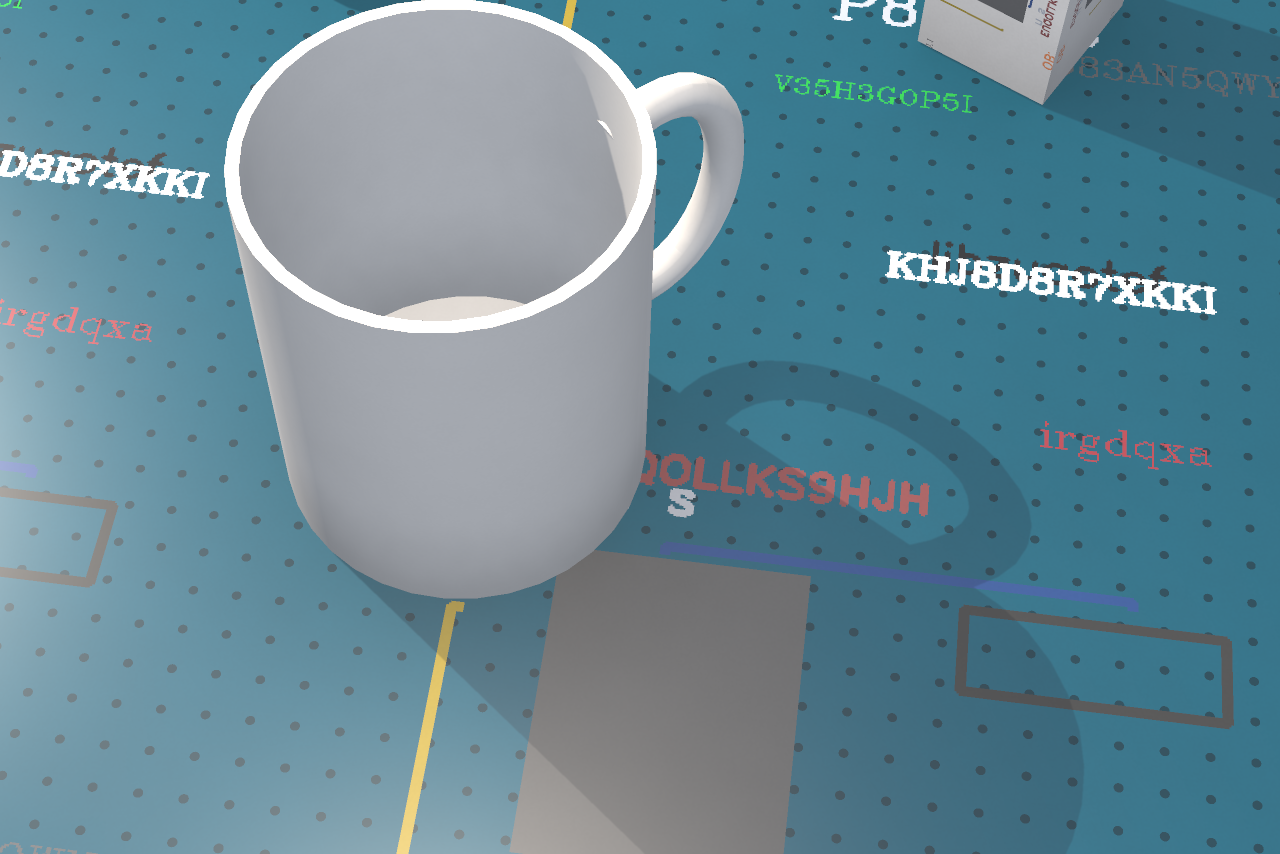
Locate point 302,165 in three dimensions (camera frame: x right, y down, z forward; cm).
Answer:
(-7.7, -6.0, 49.8)

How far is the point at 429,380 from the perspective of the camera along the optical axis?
17.64 inches

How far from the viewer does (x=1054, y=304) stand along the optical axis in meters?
0.578

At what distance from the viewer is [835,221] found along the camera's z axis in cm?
59.2

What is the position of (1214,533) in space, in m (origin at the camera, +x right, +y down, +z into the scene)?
(0.142, 0.026, 0.541)

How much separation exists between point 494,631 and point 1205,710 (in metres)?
0.169

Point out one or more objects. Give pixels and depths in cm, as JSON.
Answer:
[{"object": "mug", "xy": [452, 223], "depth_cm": 54.5}]

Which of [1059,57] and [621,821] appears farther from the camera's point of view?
[1059,57]

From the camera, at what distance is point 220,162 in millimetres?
599

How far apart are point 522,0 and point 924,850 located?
0.278 metres

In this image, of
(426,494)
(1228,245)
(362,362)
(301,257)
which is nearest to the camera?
(362,362)

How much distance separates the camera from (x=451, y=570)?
515mm

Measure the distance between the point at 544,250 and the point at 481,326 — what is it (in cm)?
11.5

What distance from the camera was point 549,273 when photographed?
55.4 cm

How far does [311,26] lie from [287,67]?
0.529 ft

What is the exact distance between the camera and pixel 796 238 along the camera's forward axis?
589 millimetres

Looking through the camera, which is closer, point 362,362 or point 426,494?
point 362,362

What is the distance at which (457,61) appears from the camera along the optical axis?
19.50 inches
